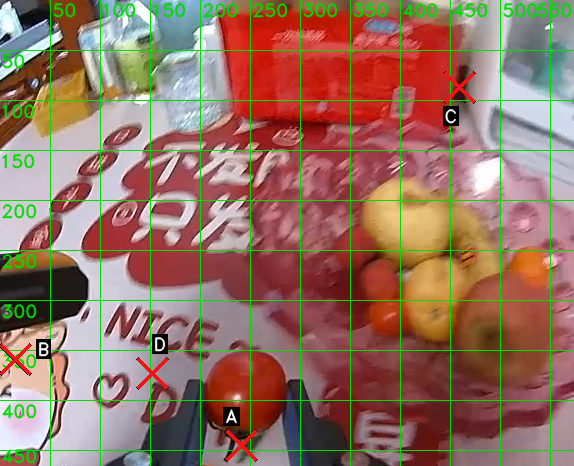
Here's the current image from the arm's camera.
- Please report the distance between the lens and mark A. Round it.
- 20 centimetres
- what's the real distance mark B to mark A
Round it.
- 21 centimetres
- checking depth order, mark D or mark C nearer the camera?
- Mark D
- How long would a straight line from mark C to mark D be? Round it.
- 56 centimetres
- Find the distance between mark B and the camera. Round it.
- 24 centimetres
